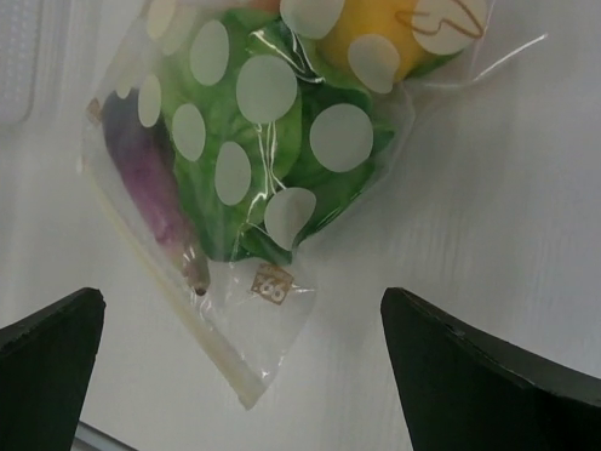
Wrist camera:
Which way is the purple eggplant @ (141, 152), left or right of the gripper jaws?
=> left
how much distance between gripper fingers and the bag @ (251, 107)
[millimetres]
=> approximately 97 mm
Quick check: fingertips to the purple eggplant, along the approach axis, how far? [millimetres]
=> approximately 146 mm
